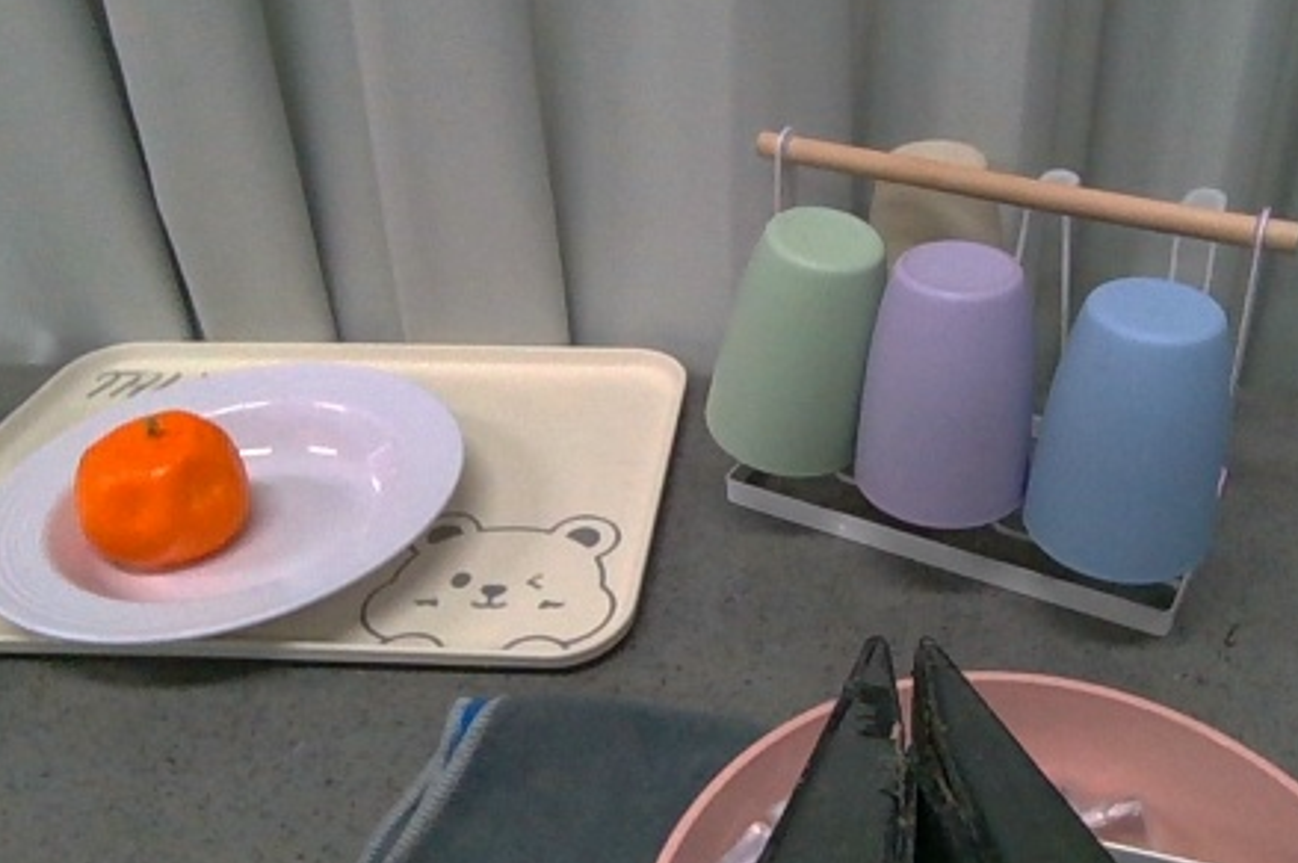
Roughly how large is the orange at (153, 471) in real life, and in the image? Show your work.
True size ≈ 6.9 cm
Edges: (137, 422), (184, 562)
Size in the image = √((184 − 137)² + (562 − 422)²) = 148 px
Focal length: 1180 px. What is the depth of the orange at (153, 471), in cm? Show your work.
Depth = focal length × true size ÷ size in the image = 1180 × 6.9 ÷ 148 = 55.0 cm
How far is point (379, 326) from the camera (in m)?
0.741
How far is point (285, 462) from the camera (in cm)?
64.3
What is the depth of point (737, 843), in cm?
33.4
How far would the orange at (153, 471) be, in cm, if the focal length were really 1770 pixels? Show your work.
Depth = focal length × true size ÷ size in the image = 1770 × 6.9 ÷ 148 = 82.5 cm
